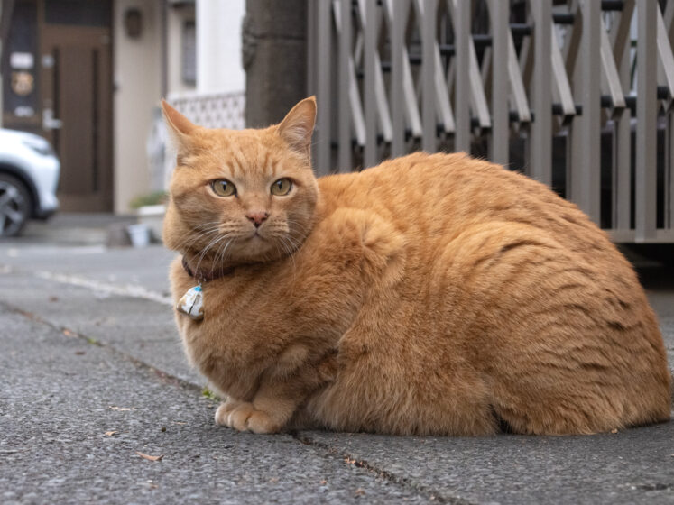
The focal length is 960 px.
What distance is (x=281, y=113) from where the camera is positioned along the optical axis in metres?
4.81

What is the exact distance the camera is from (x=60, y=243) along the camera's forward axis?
1167cm

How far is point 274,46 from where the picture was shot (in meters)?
4.83

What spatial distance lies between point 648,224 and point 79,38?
12.8 meters

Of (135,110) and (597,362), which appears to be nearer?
(597,362)

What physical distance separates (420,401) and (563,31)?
3.25 m

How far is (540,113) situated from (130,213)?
1179 centimetres

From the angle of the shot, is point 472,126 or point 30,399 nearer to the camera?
point 30,399

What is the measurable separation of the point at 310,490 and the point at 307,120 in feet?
3.59

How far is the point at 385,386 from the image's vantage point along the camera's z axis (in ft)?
7.85

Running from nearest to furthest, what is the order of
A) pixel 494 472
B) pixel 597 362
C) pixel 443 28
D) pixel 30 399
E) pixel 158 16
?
1. pixel 494 472
2. pixel 597 362
3. pixel 30 399
4. pixel 443 28
5. pixel 158 16

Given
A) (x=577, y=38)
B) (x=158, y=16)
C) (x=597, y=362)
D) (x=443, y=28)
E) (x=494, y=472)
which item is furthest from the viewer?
(x=158, y=16)

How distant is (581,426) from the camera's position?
7.71ft

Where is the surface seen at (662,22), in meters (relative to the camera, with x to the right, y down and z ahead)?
(1.28, -0.90, 3.78)

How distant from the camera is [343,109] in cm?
483

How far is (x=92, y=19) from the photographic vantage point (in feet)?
49.5

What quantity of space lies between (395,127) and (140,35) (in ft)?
37.8

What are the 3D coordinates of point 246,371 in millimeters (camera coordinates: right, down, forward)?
(-229, 301, 2420)

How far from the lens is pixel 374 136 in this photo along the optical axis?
4678 millimetres

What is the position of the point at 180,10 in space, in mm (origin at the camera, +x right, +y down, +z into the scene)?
(-2436, -3759, 14807)

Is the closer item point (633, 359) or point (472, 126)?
point (633, 359)

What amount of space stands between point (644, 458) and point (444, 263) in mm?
660

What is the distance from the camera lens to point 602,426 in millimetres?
2358
